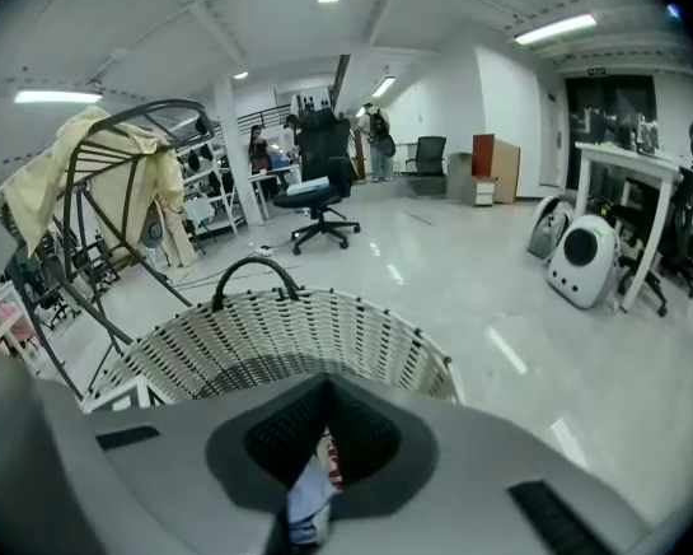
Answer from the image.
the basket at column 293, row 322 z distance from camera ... 28.4 cm
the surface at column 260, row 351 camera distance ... 31.3 cm
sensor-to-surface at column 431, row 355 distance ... 16.5 cm
